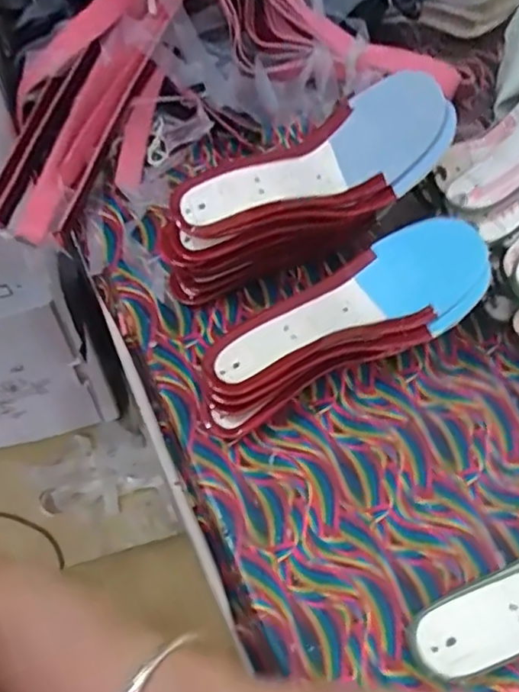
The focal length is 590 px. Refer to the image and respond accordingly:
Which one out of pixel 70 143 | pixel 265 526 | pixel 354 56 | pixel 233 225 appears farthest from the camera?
pixel 354 56

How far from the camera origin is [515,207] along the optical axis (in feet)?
1.673

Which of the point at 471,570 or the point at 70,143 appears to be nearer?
the point at 471,570

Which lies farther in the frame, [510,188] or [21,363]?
[21,363]

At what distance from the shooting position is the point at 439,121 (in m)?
0.515

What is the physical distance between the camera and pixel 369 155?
52.5cm

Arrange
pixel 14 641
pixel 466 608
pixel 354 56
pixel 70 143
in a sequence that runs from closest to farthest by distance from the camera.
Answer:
1. pixel 14 641
2. pixel 466 608
3. pixel 70 143
4. pixel 354 56

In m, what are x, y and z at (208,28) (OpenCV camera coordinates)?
(-0.055, -0.334, 0.714)

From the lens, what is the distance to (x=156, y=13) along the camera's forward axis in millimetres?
685

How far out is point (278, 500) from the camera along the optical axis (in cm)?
44.0

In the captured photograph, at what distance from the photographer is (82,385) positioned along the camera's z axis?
108.4cm

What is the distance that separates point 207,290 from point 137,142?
0.211 m

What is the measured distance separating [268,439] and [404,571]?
145 millimetres

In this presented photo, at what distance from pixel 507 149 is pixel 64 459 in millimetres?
962

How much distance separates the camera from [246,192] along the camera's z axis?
19.73 inches

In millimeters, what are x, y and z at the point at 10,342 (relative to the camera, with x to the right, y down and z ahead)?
(-392, 2, 944)

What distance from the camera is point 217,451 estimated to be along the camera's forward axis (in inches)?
18.24

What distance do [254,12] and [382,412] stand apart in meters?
0.482

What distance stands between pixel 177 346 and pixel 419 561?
26.8 centimetres

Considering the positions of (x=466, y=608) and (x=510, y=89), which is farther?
(x=510, y=89)

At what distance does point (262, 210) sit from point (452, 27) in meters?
0.457

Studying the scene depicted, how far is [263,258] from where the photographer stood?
0.528 metres

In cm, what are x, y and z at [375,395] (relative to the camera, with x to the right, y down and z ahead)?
(9.7, 4.5, 49.6)
